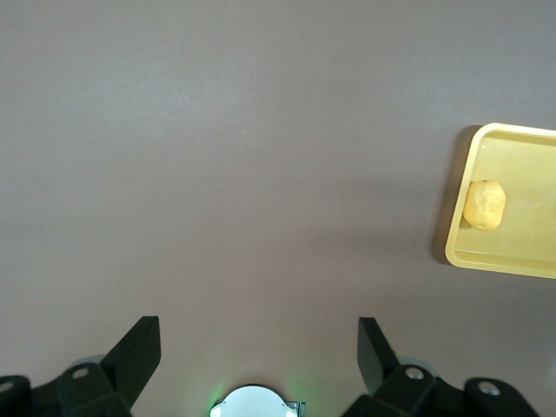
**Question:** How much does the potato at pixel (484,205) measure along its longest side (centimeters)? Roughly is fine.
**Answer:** 9

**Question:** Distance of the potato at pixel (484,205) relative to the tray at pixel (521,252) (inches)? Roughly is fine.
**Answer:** 6

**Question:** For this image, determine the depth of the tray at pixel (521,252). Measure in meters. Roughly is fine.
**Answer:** 0.63

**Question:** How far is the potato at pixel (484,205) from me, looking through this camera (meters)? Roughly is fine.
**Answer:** 0.58

